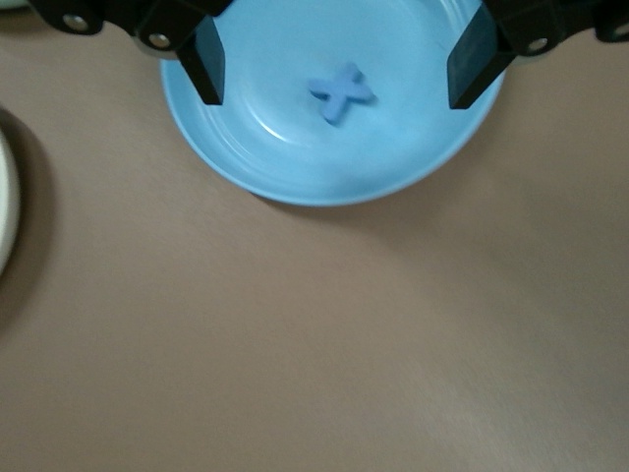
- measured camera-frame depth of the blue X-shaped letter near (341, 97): 22.2 cm
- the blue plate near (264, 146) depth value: 22.9 cm
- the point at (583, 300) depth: 20.1 cm
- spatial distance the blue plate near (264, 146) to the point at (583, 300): 19.6 cm
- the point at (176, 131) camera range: 24.9 cm
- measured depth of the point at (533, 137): 21.6 cm
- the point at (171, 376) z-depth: 22.7 cm
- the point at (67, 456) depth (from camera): 23.0 cm
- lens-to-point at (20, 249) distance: 25.3 cm
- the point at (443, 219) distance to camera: 21.7 cm
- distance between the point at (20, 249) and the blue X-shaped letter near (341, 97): 23.4 cm
